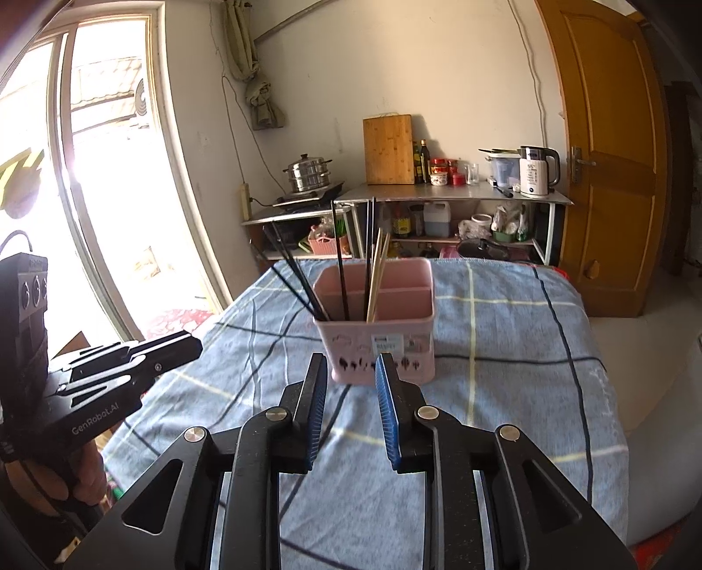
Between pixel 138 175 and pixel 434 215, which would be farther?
pixel 138 175

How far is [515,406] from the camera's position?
0.269m

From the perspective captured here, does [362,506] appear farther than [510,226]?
No

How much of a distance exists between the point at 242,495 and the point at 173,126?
166.7 centimetres

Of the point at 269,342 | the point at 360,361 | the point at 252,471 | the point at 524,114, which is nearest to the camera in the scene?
the point at 252,471

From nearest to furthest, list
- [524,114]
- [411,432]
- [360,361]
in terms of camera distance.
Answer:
1. [411,432]
2. [360,361]
3. [524,114]

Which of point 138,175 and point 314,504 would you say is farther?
point 138,175

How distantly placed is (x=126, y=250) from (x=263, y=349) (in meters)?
3.912

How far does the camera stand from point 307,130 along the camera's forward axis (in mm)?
1594

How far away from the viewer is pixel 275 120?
5.139 feet

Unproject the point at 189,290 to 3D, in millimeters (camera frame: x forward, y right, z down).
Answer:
(2494, -1682, -43)

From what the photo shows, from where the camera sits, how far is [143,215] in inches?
95.54

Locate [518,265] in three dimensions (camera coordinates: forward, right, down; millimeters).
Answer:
(529, 388, -67)

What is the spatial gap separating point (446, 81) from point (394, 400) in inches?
68.35

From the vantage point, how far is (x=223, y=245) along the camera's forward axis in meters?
1.487

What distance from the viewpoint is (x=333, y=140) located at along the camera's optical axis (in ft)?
5.199

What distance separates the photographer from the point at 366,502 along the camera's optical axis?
220 mm

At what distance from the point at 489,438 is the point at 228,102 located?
1923mm

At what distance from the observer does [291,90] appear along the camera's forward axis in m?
1.451

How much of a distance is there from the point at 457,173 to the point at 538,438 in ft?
4.879

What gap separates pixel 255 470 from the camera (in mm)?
53

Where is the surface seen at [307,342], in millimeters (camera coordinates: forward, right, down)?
(459, -72, 82)

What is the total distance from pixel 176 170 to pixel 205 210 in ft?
1.014
